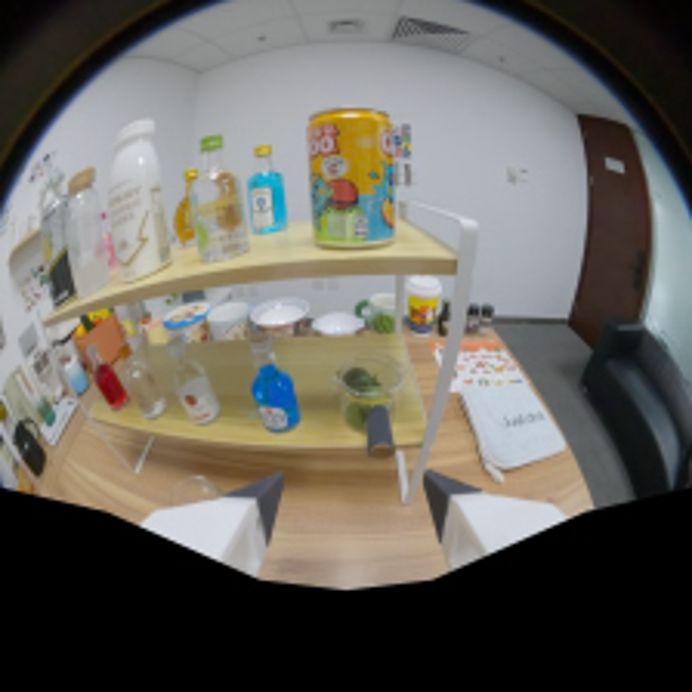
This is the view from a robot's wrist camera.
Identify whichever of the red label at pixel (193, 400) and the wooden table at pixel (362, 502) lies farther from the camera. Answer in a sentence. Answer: The wooden table is further away.
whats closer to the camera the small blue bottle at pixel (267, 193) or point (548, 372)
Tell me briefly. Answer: Closer: the small blue bottle at pixel (267, 193)
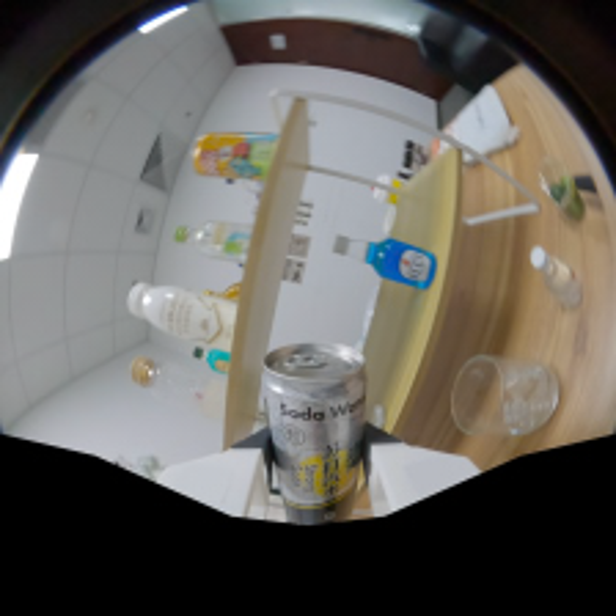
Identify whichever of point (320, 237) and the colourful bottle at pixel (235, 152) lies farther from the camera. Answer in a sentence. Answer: Point (320, 237) is further away.
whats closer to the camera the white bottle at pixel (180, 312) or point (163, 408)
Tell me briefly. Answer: Closer: the white bottle at pixel (180, 312)
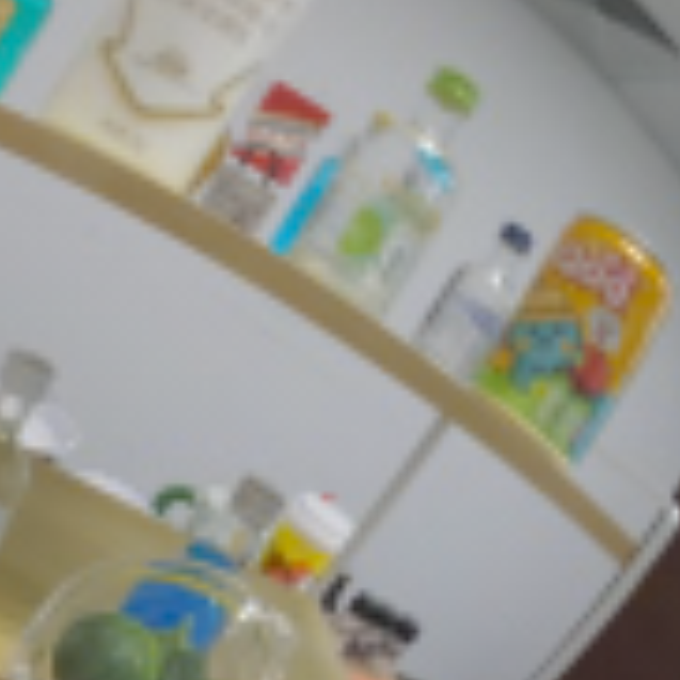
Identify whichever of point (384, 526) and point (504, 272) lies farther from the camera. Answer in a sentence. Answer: Point (384, 526) is further away.
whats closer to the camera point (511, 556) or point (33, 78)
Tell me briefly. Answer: Closer: point (33, 78)
